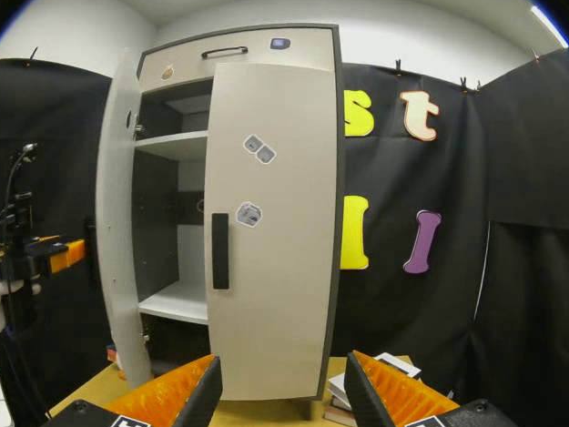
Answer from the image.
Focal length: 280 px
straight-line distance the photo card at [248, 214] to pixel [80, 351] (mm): 1140
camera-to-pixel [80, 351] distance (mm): 815
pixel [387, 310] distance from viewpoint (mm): 1045
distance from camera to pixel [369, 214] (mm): 1034
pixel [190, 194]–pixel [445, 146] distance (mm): 1039
